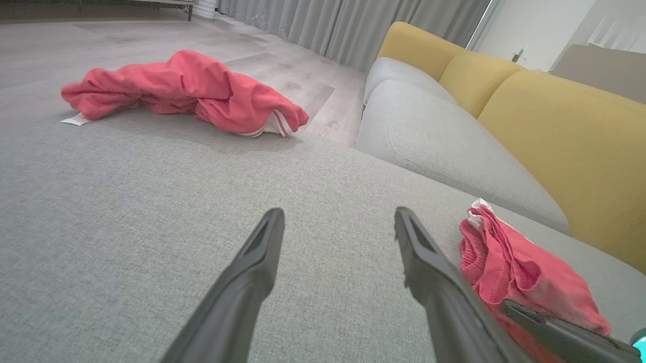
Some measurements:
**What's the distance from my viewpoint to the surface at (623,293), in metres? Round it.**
0.36 metres

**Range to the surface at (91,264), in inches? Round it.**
7 inches

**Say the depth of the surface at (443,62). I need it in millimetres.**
2574 millimetres

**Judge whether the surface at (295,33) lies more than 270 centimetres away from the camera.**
yes

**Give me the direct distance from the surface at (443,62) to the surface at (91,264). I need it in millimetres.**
2954 millimetres

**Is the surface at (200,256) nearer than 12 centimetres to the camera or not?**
no

